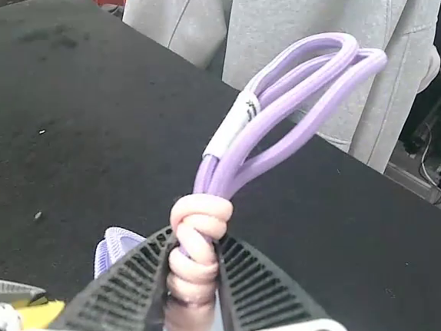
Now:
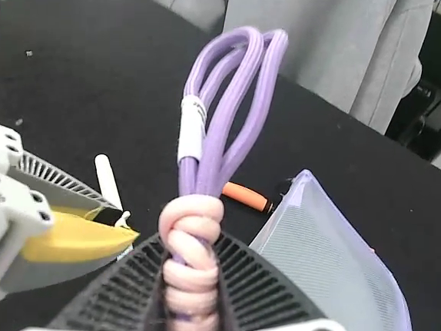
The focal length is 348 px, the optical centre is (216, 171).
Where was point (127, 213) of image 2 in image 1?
hidden
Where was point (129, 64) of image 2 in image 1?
[134, 129]
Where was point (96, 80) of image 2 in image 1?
[104, 152]
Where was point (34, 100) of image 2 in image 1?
[51, 184]
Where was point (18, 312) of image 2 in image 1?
out of view
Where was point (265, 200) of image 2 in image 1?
hidden
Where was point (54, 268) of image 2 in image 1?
out of view
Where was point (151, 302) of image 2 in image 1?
on the gripper
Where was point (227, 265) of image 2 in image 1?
on the gripper
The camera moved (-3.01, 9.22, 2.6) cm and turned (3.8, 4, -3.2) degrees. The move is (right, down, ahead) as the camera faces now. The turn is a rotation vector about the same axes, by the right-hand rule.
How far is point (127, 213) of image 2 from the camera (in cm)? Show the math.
In image 1: hidden, so can't triangulate
Depth by eye: about 26.2 cm
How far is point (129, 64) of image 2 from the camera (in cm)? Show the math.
In image 1: (134, 129)
Lens distortion: small
Corrected for the turn = (134, 129) rotated by (-3.8, -4, 3.2) degrees = (110, 146)
Shift in y = 146 - 64 = 82 px
Pixels from centre = 146 - 171 = -25 px
Depth = (focal length * move down - pixels from centre * move ahead) / shift = (348 * 9.22 - (-25) * 2.6) / 82 = (3208.56 - (-65)) / 82 = 3273.56 / 82 = 39.9 cm
